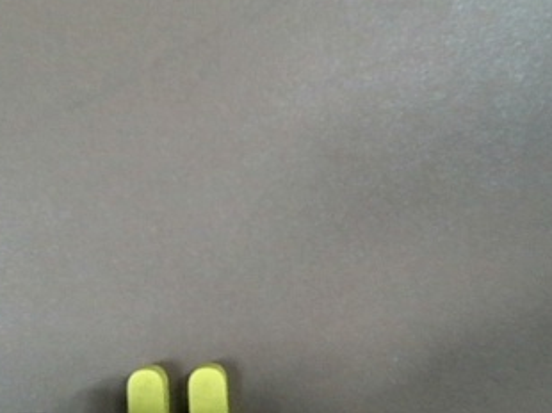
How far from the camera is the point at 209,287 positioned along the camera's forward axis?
0.17m

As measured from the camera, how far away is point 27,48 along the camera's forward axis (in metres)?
0.17

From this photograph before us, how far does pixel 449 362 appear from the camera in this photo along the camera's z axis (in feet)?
0.54

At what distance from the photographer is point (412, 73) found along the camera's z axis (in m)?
0.17

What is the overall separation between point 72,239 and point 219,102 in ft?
0.16

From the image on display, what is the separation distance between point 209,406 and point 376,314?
0.147ft

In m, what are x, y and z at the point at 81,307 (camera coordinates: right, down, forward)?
(-0.047, 0.024, 0.165)

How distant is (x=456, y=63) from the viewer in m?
0.17

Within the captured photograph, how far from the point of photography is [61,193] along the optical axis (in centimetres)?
16.6

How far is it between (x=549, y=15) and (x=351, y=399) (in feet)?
0.34

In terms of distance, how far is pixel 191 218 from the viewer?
0.17 meters

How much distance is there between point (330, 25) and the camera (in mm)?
169

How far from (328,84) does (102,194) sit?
61mm

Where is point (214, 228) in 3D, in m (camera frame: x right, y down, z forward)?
(-0.015, 0.005, 0.166)

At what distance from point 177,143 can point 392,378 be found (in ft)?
0.25

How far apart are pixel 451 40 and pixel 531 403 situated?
3.48 inches

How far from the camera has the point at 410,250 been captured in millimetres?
167

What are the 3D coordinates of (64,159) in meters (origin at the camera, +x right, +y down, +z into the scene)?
(-0.052, -0.012, 0.166)
